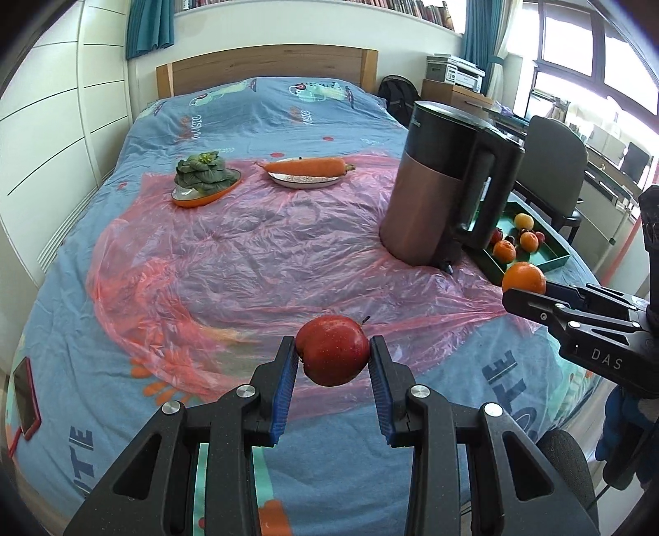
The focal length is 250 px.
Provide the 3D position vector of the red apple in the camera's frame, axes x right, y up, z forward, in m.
(0.001, -0.030, 0.102)
